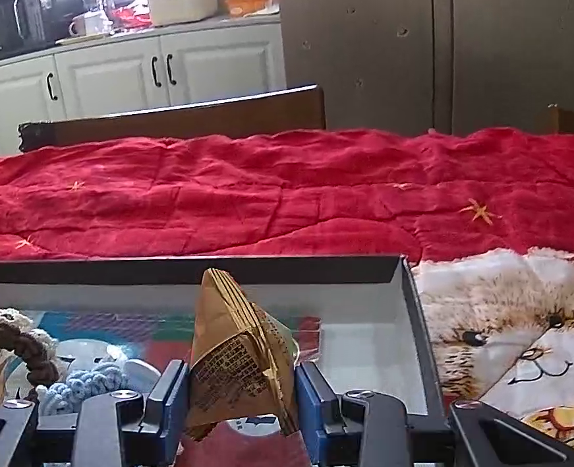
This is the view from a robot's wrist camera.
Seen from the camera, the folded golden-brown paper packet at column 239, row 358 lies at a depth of 13.3 centimetres.
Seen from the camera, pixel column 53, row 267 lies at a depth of 25.3 centimetres.
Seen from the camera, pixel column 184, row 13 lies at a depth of 163.2 centimetres.
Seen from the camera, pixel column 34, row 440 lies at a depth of 7.6 centimetres.
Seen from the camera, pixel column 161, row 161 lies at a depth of 44.9 centimetres.
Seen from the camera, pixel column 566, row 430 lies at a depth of 17.2 centimetres.
